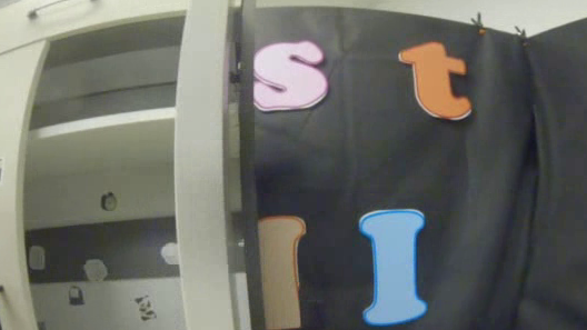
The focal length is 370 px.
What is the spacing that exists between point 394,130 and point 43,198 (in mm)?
726

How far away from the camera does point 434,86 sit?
0.825 m

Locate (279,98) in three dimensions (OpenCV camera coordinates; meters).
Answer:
(-0.032, -0.173, 0.796)

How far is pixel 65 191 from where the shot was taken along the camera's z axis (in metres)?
0.523

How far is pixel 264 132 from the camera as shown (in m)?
0.776

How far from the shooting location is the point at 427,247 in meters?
0.729

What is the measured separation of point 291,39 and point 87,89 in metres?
0.506

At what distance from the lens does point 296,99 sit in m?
0.798

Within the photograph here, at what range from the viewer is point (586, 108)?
2.157 ft

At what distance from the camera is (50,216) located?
0.509 m

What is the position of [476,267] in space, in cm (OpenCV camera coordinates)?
(42.4, 24.6, 71.2)

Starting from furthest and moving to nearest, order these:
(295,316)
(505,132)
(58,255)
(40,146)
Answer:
(505,132), (295,316), (58,255), (40,146)

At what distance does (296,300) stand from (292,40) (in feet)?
2.276

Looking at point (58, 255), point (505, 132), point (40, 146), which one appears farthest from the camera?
point (505, 132)

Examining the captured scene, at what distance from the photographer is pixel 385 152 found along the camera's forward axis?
78.0 centimetres

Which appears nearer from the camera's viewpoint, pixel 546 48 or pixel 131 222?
pixel 131 222

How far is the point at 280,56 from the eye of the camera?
0.825 metres

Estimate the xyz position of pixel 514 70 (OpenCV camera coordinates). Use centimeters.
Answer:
(60.8, -36.1, 86.6)

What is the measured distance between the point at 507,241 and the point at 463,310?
22.6 cm

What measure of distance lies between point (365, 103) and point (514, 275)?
60.3 cm

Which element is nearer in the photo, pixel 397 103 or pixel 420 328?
pixel 420 328

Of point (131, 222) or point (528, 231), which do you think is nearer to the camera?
point (131, 222)

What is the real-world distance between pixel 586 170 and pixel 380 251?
55.2cm
